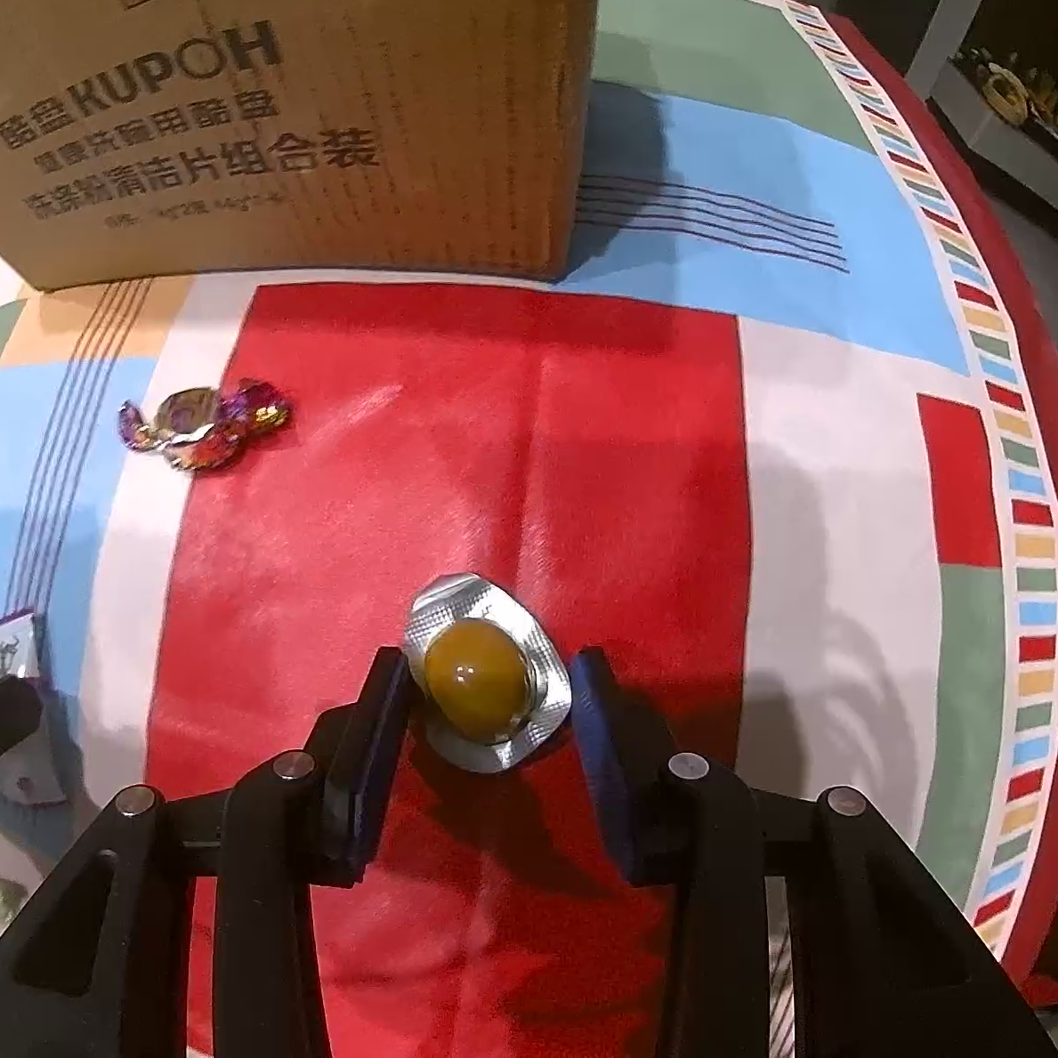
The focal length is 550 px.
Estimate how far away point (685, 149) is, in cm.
17.5
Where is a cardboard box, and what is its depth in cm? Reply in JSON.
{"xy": [305, 84], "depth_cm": 8.7}
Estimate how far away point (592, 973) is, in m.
0.104
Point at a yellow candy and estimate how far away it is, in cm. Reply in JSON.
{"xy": [473, 666], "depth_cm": 11.2}
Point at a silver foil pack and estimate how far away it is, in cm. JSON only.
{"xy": [454, 598], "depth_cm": 12.5}
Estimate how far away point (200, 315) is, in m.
0.161
